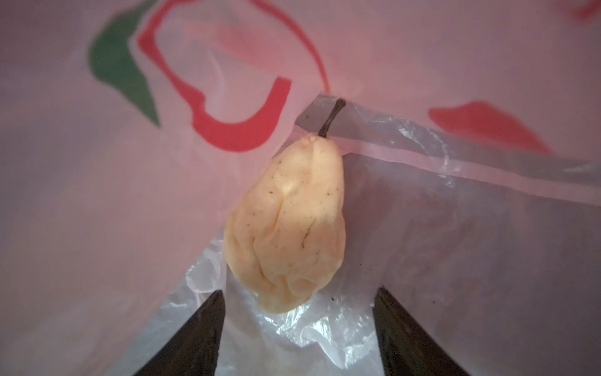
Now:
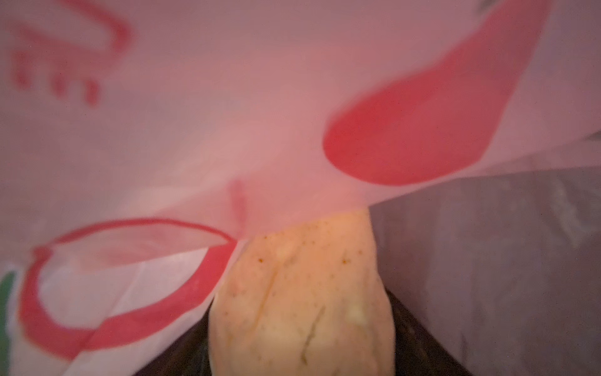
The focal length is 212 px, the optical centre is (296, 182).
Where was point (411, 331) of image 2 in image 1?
on the gripper
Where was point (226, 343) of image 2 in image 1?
moved
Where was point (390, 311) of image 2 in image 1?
on the gripper
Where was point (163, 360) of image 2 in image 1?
on the gripper
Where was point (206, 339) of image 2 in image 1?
on the gripper
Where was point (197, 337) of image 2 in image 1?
on the gripper
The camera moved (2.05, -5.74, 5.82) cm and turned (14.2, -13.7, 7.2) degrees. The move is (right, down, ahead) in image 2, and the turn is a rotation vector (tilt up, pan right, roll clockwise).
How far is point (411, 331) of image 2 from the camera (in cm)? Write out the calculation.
Match in image 1: it moves with the camera, so can't triangulate
Estimated depth ≈ 6.9 cm
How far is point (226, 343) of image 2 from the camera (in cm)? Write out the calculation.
Match in image 1: it moved, so can't triangulate
Estimated depth ≈ 6.6 cm
